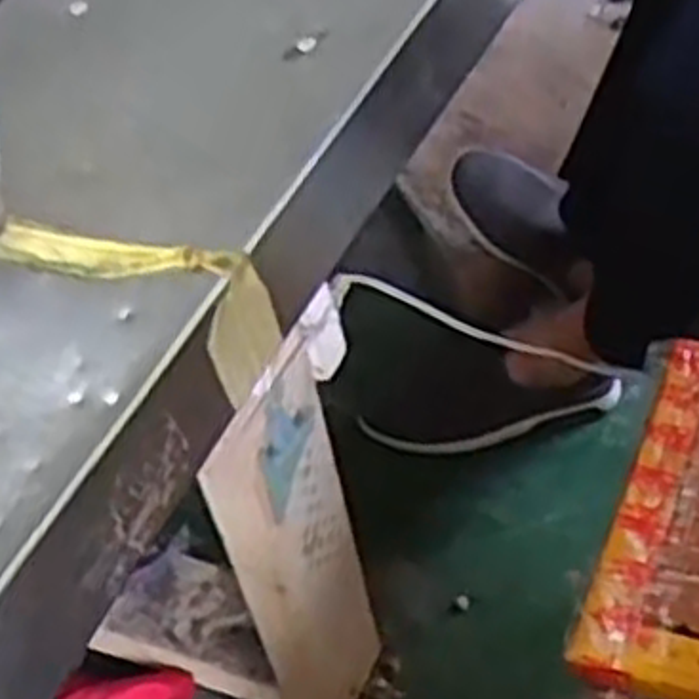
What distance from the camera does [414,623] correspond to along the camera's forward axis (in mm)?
1176

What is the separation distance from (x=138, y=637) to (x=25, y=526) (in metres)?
0.722

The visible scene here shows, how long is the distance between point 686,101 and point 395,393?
57.6 centimetres

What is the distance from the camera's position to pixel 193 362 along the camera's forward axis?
0.476 meters

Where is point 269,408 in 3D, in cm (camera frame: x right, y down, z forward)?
(-5.2, 3.9, 80.9)

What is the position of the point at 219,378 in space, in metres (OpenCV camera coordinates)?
(-0.051, 0.012, 0.492)

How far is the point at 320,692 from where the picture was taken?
3.338ft

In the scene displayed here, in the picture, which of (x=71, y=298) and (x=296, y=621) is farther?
(x=296, y=621)

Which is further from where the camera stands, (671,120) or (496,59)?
(496,59)

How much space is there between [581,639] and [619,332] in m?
0.598

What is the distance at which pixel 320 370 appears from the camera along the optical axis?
2.819 ft

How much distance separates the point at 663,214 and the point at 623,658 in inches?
20.01

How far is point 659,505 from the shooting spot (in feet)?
2.230

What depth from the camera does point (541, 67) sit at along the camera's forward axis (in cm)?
168.3

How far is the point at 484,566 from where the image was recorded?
122.8 centimetres

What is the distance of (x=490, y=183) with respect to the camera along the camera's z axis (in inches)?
53.25

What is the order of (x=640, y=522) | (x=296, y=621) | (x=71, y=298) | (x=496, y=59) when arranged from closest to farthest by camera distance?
(x=71, y=298) < (x=640, y=522) < (x=296, y=621) < (x=496, y=59)

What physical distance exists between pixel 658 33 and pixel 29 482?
0.732 m

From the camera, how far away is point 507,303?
1.422 m

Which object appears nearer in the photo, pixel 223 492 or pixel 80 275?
pixel 80 275

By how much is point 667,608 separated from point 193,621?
0.590 m

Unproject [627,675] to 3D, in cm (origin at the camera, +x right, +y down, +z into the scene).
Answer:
(14.2, 16.6, 61.2)

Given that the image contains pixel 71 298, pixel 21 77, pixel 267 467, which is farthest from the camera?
pixel 267 467
